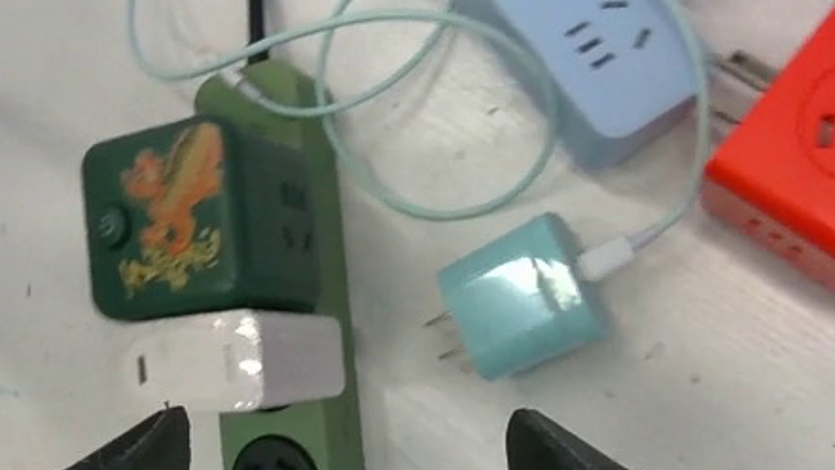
Prompt: Viewing this photo upside down, on which side of the teal charger does the red cube socket appear: right or left? Answer in JSON.
Response: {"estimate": "left"}

Prompt: Would it be wrong to say the red cube socket is in the right half of the picture? Answer in JSON.
Response: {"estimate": "no"}

Prompt: Rotating the picture 90 degrees counterclockwise, which would sit farther left, the teal charger or the red cube socket? Answer in JSON.
Response: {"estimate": "the red cube socket"}

